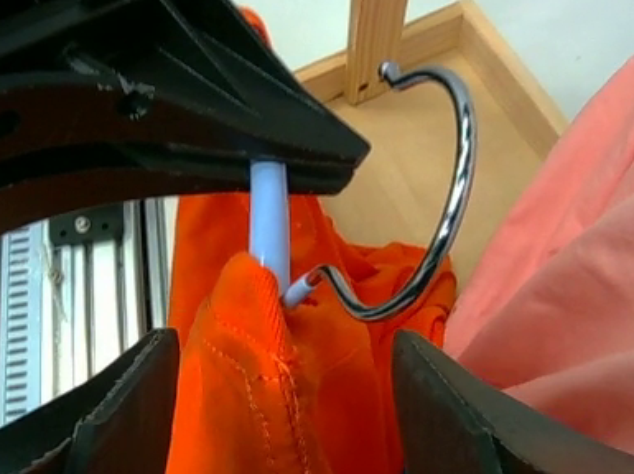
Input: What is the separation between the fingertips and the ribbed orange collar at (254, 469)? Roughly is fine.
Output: 3 centimeters
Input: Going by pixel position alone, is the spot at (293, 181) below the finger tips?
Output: no
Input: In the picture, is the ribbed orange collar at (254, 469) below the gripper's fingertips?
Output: yes
